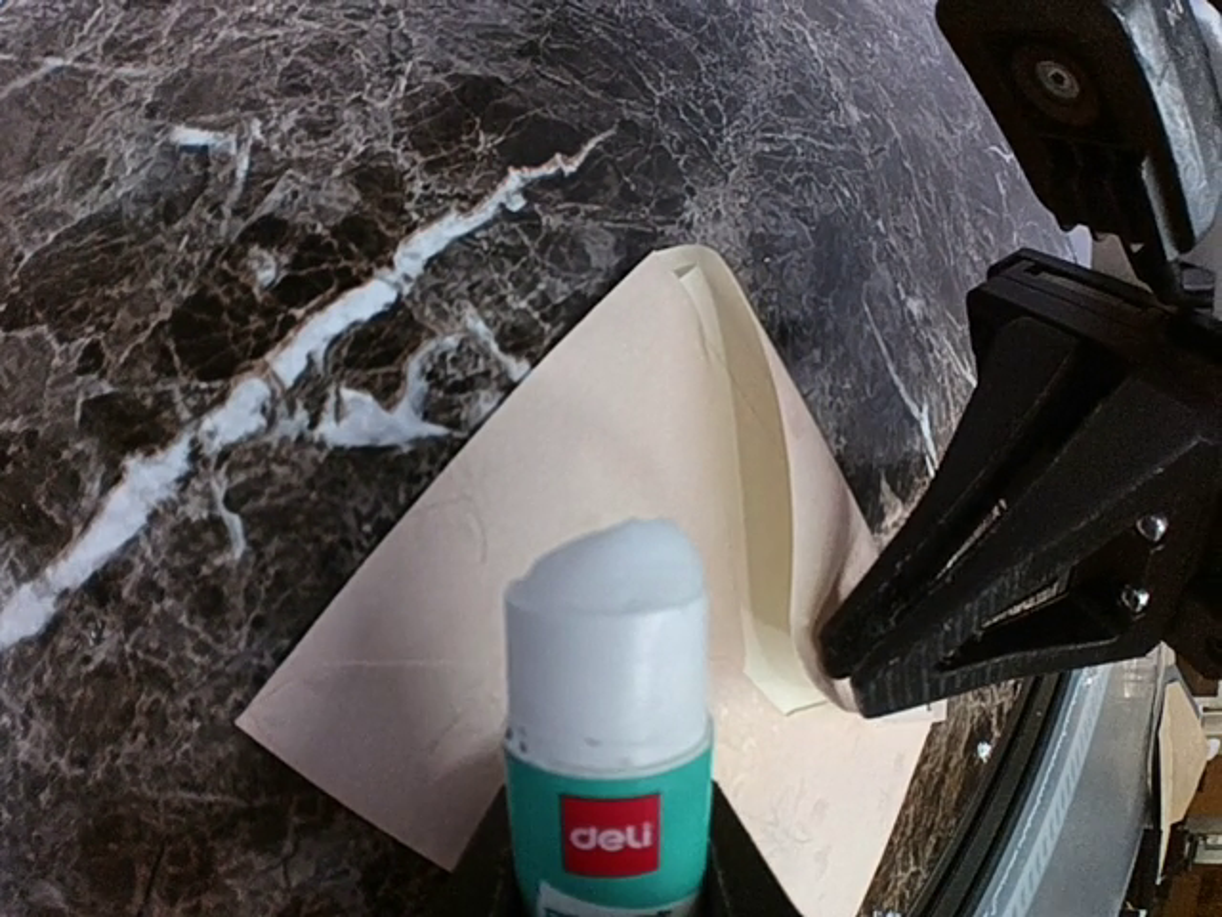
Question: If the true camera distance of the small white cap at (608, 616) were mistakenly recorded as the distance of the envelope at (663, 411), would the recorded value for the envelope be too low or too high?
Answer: Too low

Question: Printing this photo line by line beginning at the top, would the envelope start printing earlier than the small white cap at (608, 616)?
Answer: Yes

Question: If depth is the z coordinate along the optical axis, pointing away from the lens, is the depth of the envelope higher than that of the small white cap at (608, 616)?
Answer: Yes

